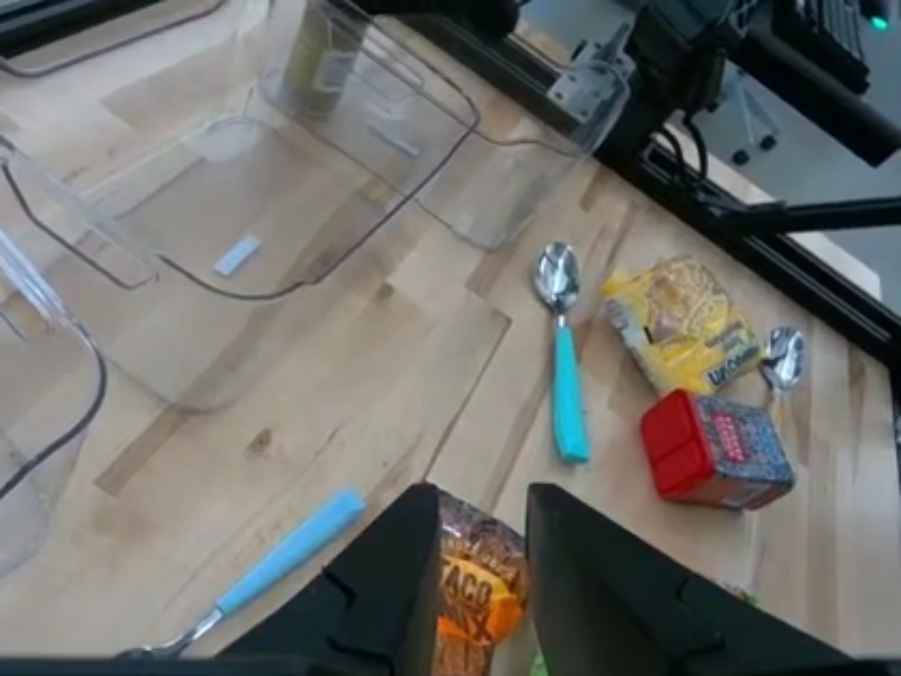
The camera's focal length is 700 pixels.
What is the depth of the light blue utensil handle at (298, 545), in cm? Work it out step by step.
True size ≈ 8.5 cm
Opposite edges: (223, 611), (358, 495)
Size in pixels = √((358 - 223)² + (611 - 495)²) = 178 px
Depth = focal length × true size / size in pixels = 700 × 8.5 / 178 = 33.4 cm
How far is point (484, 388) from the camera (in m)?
0.447
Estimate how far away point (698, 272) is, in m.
0.547
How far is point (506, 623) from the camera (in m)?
0.354
